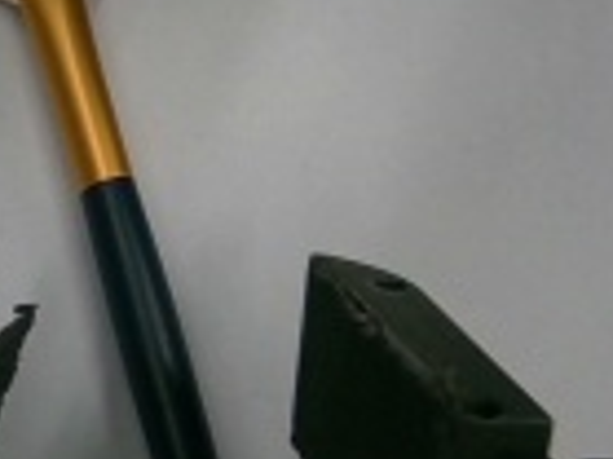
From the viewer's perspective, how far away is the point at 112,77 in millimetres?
133

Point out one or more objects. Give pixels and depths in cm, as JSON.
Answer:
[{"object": "brush", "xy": [138, 297], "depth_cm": 11.9}]

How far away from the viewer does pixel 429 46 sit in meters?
0.151

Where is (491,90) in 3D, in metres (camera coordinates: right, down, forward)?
(0.026, -0.020, 0.152)

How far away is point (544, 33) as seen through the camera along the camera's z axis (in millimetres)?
158

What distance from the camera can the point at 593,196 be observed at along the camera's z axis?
15.1cm

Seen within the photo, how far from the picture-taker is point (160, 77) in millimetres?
135

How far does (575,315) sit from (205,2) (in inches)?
2.67

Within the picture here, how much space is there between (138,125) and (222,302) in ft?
0.089

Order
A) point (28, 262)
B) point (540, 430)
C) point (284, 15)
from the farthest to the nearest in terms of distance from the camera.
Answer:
point (284, 15) → point (28, 262) → point (540, 430)

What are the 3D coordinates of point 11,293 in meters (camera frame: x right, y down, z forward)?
(-0.038, 0.008, 0.118)

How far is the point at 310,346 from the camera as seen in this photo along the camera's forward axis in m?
0.098

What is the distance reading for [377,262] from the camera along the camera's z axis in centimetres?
13.7

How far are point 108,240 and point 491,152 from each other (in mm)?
59

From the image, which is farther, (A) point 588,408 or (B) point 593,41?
(B) point 593,41

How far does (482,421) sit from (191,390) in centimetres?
5.2

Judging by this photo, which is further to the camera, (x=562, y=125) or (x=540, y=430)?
(x=562, y=125)

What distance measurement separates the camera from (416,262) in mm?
139
